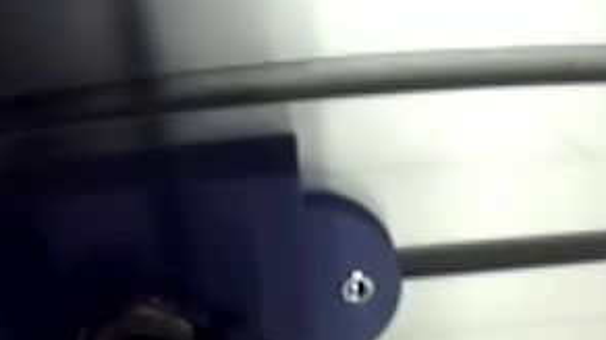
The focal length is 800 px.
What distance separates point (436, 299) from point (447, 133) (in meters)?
0.046

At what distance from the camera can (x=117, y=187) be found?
16.8 centimetres

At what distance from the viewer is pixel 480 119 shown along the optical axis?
186mm

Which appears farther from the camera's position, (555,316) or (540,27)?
(555,316)

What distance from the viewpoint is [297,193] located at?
166mm

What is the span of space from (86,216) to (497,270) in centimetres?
10.5

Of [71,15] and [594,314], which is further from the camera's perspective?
[594,314]

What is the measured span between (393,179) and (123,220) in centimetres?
6.5

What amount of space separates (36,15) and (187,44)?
0.117ft

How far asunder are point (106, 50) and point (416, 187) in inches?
3.15

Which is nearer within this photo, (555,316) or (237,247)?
(237,247)

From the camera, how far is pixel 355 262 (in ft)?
0.622

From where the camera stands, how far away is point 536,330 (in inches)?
8.28

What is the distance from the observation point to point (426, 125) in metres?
0.187

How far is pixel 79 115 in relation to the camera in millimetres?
186

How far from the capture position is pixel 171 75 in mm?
180

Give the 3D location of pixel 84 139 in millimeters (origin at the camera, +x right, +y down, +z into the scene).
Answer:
(-52, -8, 185)

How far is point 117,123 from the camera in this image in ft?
0.605

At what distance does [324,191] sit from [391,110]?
0.025 metres

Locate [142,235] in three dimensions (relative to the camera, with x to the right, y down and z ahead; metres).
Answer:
(-0.035, 0.014, 0.169)

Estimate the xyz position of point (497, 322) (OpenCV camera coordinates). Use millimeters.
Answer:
(53, 41, 209)
